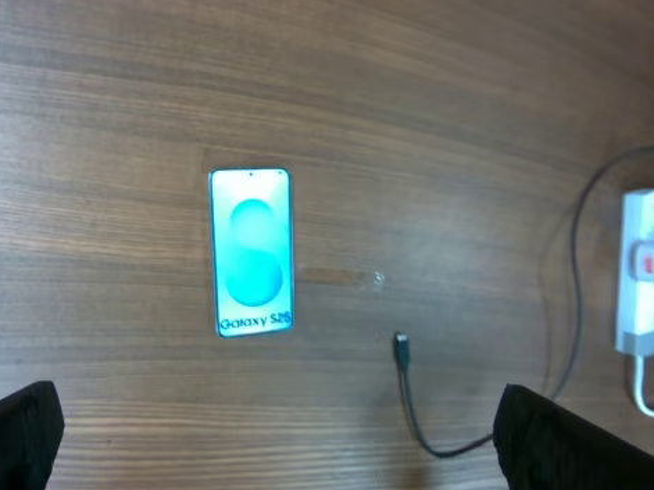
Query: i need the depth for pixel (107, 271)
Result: 346 millimeters
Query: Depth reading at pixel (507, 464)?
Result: 96 millimeters
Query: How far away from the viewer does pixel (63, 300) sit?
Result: 335 millimeters
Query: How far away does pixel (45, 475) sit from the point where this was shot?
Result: 83 millimeters
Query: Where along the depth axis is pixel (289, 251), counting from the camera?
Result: 400 millimeters
